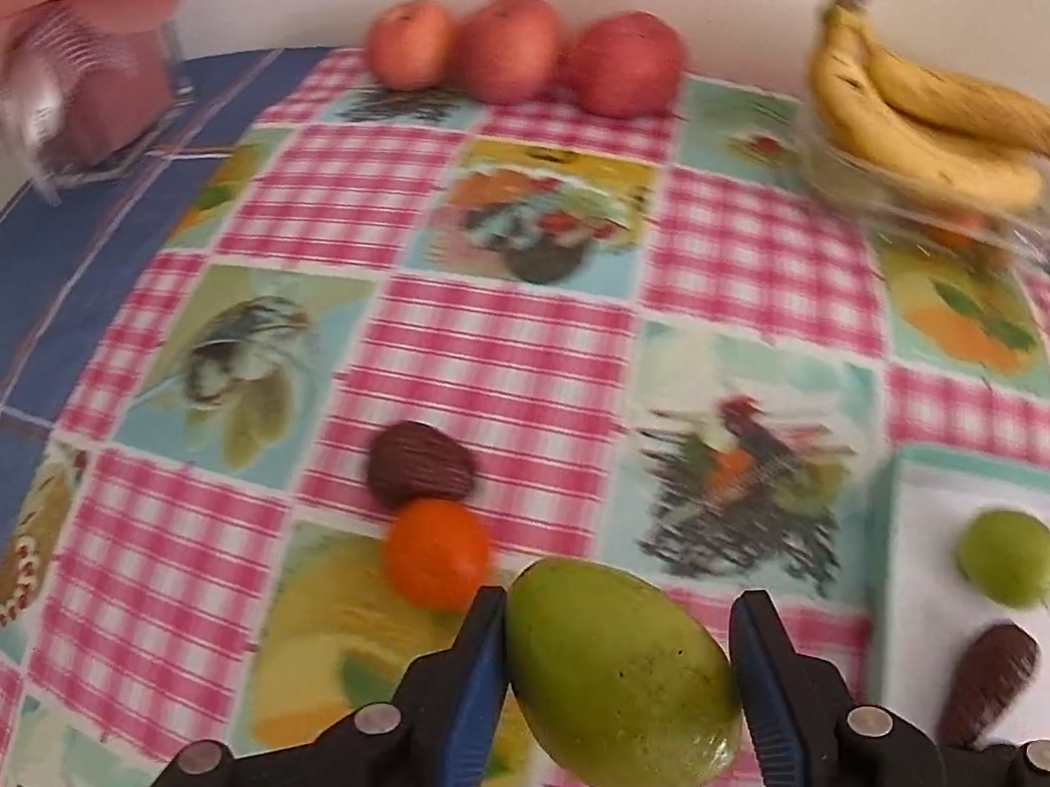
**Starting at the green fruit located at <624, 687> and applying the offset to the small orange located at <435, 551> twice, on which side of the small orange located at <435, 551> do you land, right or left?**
Left.

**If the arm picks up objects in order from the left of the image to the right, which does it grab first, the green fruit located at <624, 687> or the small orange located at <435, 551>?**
The small orange.

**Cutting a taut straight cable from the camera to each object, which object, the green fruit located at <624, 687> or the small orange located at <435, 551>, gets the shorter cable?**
The green fruit.

